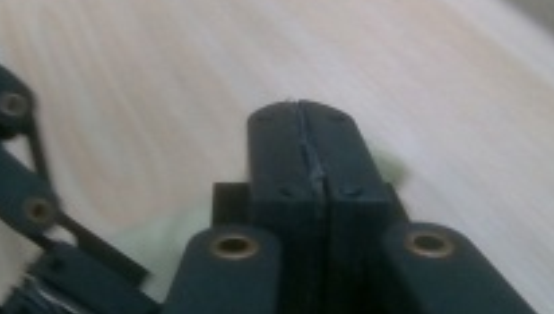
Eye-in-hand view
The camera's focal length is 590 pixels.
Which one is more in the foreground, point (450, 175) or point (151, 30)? point (450, 175)
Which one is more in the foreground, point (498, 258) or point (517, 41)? point (498, 258)
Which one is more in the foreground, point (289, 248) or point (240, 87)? point (289, 248)
